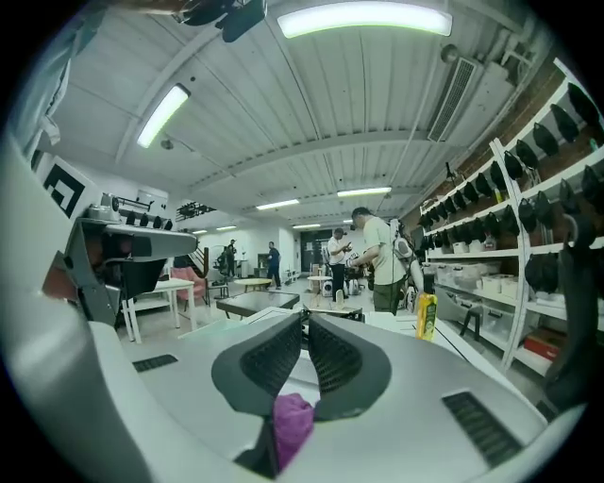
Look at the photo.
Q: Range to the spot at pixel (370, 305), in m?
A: 2.929 meters.
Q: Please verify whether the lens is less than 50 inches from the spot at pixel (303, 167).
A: No.
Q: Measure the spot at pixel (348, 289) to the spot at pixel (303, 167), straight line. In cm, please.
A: 342.1 centimeters.
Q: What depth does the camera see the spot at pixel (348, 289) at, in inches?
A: 155.5 inches.
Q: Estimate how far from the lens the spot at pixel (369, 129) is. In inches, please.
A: 69.2 inches.
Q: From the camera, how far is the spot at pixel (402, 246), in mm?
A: 1127 millimeters.
